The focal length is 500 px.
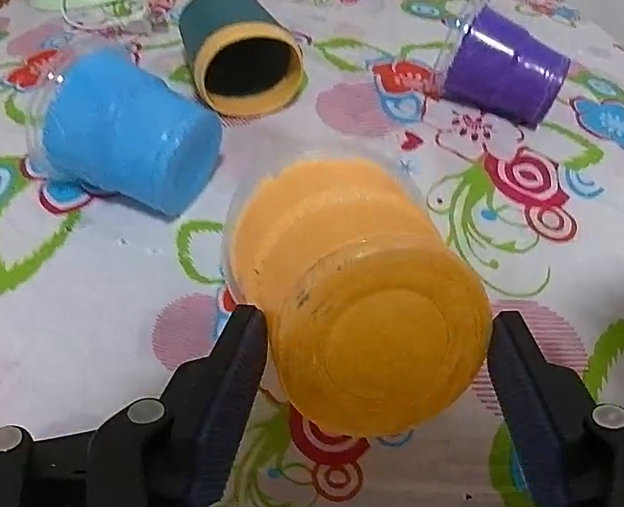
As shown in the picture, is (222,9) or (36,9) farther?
(36,9)

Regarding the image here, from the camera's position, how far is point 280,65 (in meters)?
0.31

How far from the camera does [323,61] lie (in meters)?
0.36

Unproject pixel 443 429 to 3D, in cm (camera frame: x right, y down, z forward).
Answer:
(4.7, 6.7, 17.3)

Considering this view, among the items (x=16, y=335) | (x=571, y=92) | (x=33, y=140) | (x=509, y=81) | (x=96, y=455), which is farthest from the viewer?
(x=571, y=92)

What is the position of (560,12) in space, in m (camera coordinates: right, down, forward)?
(0.301, -0.291, 0.502)

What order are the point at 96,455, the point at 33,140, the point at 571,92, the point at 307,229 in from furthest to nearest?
the point at 571,92 → the point at 33,140 → the point at 307,229 → the point at 96,455

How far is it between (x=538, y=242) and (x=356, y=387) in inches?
6.66

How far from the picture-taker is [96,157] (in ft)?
0.70

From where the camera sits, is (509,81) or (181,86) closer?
(509,81)

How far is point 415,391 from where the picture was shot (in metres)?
0.11

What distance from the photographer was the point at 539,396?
85 millimetres

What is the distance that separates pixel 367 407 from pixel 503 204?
0.591 ft

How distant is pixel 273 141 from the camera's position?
11.37 inches

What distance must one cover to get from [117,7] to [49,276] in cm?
35.2

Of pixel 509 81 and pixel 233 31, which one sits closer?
pixel 233 31

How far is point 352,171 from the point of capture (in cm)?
14.1

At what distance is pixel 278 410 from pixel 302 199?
0.09 m

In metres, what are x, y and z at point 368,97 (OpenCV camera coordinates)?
(0.038, -0.105, 0.325)

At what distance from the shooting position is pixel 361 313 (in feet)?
0.35

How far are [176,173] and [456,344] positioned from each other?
15.4 centimetres

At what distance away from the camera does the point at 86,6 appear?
1.451 feet

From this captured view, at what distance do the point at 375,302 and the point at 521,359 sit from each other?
34 mm
